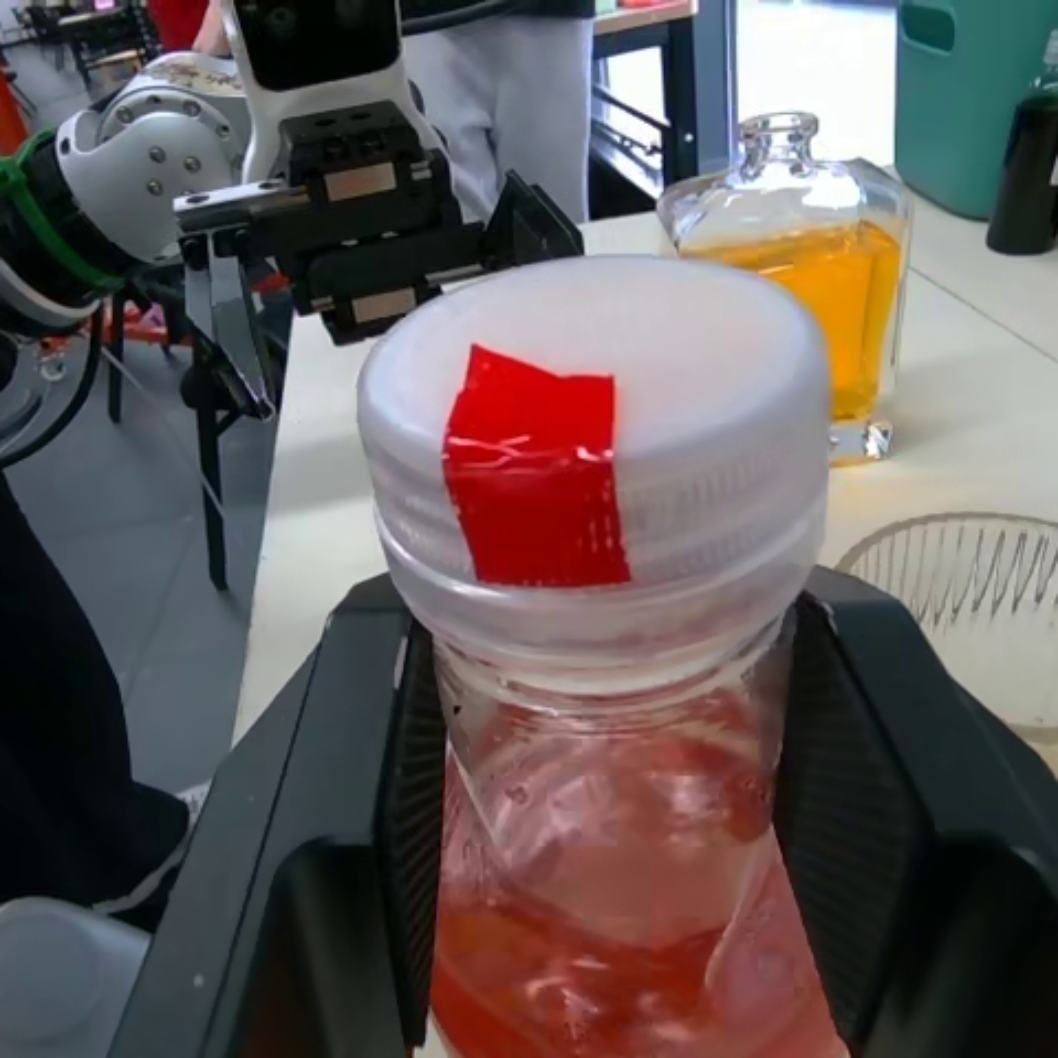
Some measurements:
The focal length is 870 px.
Operator: From where this photo was taken, how far away is the white cap?
Robot: around 2.2 inches
Operator: 0.9 inches wide hole, the white cap pass or not
Reply YES or NO.
Robot: NO
